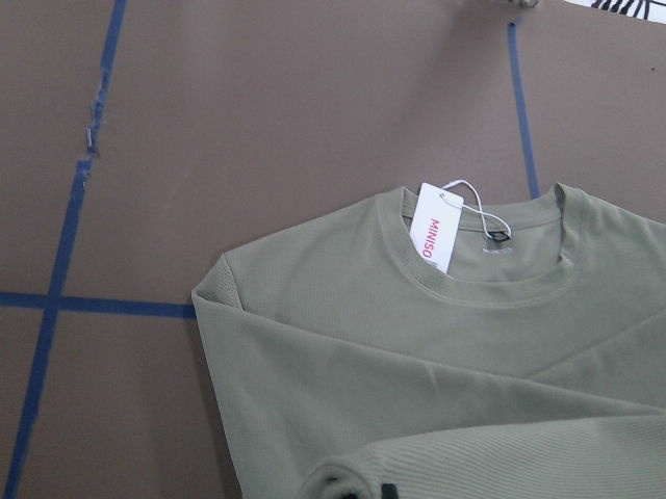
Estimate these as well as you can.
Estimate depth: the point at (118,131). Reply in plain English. The camera is 16 in from the point at (118,131).
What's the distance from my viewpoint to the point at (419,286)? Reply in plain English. Approximately 16 in.
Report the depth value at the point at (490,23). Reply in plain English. Approximately 21 in.
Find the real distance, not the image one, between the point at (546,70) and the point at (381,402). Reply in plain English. Best guess: 16 in.
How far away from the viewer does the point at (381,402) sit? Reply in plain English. That's 14 in.
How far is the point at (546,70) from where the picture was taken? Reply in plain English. 21 in, roughly.
